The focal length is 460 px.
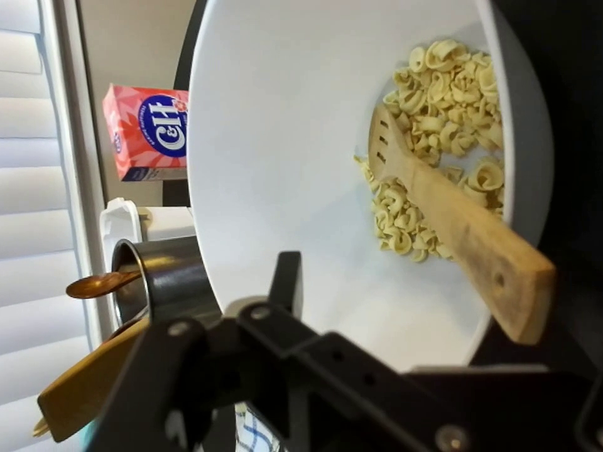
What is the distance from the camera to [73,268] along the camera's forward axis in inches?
34.85

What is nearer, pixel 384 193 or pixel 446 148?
pixel 446 148

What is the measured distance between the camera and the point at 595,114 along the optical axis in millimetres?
269

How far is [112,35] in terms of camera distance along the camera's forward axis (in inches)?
36.96

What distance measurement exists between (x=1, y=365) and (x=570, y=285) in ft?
2.98

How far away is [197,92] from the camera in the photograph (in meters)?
0.36

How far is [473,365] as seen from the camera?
36.0 centimetres

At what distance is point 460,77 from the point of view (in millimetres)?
332

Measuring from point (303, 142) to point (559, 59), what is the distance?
0.20 metres

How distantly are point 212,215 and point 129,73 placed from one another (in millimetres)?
693

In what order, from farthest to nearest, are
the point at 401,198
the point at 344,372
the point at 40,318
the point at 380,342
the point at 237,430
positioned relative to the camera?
1. the point at 40,318
2. the point at 237,430
3. the point at 401,198
4. the point at 380,342
5. the point at 344,372

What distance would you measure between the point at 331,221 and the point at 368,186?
46 millimetres

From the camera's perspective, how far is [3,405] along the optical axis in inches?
31.66

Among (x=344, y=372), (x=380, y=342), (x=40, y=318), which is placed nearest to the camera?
(x=344, y=372)

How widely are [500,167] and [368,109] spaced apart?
0.13 m

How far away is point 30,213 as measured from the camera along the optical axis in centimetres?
85.8

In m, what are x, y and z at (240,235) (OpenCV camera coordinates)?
(-0.049, 0.007, 0.383)

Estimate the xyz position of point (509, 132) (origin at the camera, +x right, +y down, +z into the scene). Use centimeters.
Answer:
(7.0, -3.1, 15.0)

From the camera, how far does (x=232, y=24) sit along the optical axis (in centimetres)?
33.4

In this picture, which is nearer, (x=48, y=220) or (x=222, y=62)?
(x=222, y=62)

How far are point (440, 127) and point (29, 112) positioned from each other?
2.628 ft

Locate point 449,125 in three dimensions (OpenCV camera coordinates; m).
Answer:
(0.114, -0.077, 0.346)

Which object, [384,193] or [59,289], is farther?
[59,289]
